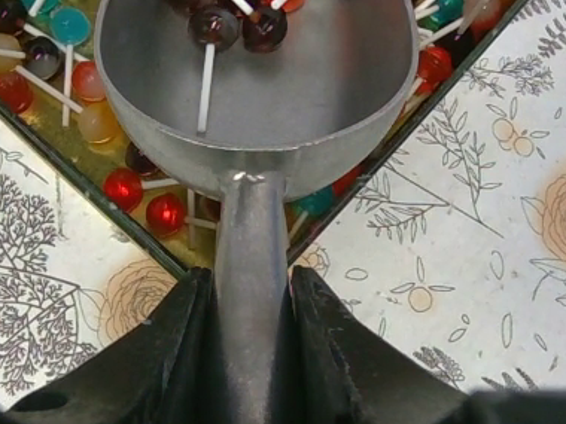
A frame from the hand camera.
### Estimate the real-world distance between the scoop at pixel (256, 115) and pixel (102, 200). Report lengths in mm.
About 53 millimeters

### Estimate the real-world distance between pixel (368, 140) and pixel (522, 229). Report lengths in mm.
About 131 millimeters

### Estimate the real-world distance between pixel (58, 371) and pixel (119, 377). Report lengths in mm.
About 155 millimeters

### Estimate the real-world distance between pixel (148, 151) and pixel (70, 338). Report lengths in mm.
About 103 millimeters

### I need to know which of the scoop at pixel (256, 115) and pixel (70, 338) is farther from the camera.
Pixel (70, 338)

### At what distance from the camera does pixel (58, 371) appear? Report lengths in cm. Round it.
About 22 centimeters

